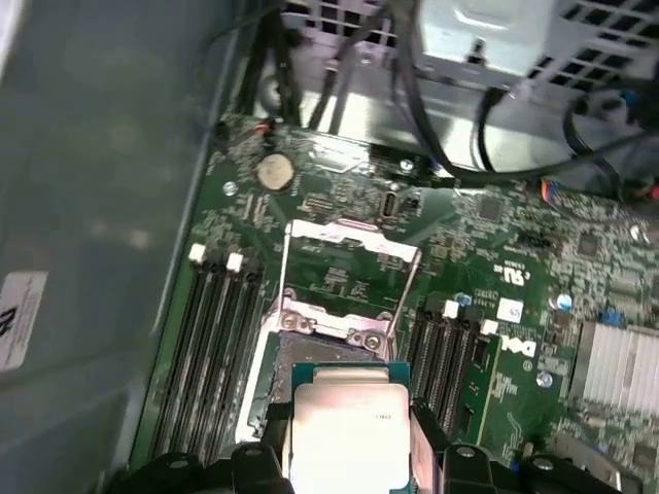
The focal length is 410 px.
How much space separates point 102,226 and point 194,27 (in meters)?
0.102

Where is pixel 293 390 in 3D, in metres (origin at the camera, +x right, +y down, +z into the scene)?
(-0.012, 0.052, 0.151)

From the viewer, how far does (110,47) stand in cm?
13.4

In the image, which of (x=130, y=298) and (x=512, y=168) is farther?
(x=512, y=168)

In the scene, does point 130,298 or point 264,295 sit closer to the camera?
point 130,298

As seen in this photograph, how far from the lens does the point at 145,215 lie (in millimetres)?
183

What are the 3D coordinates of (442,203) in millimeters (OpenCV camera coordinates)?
(65, -27, 232)

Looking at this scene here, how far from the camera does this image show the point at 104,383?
182 mm

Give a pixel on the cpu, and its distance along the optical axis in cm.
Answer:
(345, 426), 14.6 cm

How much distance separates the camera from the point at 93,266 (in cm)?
15.2

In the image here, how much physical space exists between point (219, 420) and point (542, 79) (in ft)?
0.882

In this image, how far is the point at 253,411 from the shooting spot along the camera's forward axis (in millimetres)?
222

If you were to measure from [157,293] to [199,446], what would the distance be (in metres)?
0.086

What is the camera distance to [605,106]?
247 millimetres

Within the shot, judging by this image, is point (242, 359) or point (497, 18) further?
point (242, 359)

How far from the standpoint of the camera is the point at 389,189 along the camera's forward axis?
0.733ft

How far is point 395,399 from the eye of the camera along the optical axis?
149 millimetres

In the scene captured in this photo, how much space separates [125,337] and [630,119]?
0.257 m
